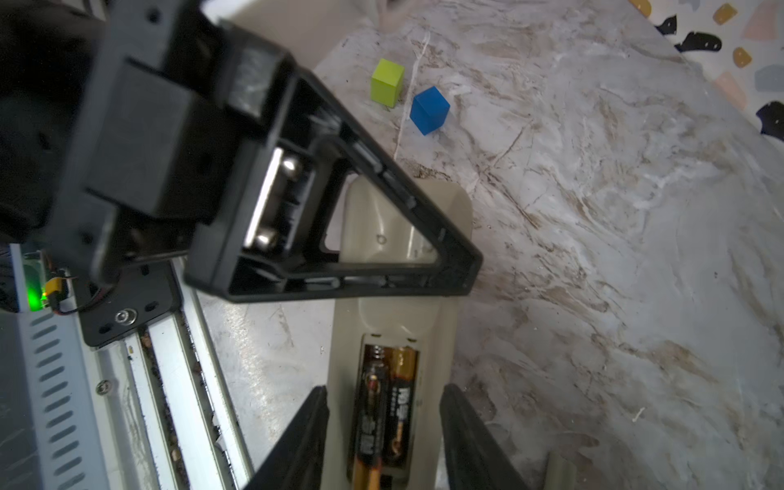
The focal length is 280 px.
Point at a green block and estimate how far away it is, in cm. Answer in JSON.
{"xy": [388, 75], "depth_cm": 30.8}
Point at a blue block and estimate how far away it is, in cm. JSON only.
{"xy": [431, 106], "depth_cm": 30.0}
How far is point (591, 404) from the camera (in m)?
0.249
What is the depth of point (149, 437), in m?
0.214
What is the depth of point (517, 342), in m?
0.260
